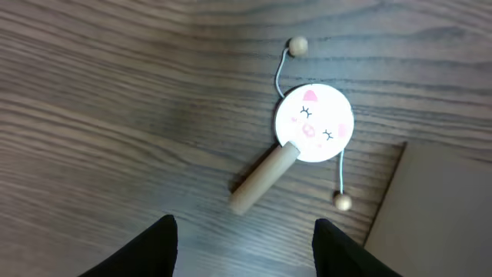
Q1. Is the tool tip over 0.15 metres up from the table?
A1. No

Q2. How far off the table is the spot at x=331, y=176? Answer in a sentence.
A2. Relative to the table, the height of the spot at x=331, y=176 is 0.000 metres.

